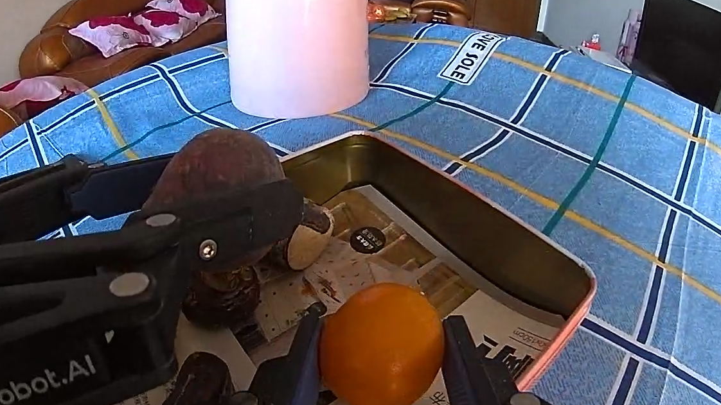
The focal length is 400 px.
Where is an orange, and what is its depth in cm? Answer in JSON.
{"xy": [380, 355], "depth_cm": 10.2}
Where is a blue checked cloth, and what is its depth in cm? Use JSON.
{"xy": [655, 190], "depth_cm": 25.8}
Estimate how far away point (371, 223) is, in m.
0.22
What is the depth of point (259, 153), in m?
0.12
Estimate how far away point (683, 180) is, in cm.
25.4
